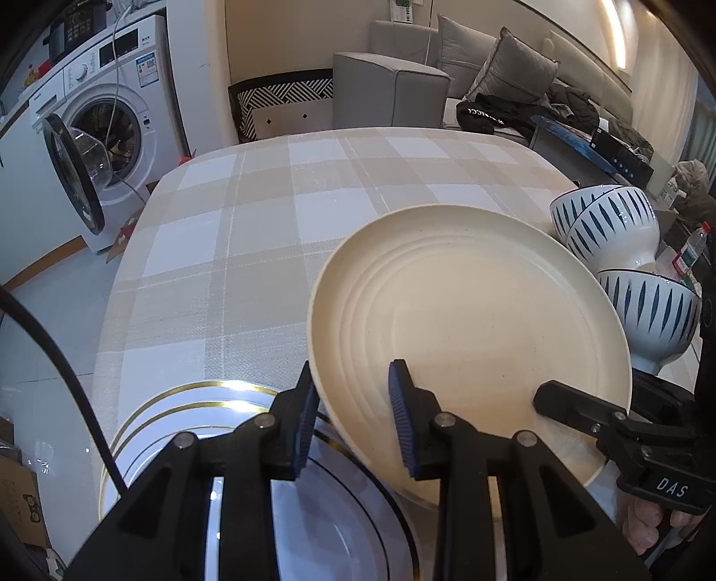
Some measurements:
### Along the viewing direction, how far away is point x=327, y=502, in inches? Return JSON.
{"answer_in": 4.2}

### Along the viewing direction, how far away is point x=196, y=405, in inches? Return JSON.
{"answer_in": 5.3}

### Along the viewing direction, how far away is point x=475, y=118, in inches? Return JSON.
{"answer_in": 28.0}

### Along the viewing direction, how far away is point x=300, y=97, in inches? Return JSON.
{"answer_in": 43.8}

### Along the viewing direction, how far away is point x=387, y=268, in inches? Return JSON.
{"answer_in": 6.6}

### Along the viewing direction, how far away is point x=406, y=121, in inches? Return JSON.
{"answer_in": 26.9}

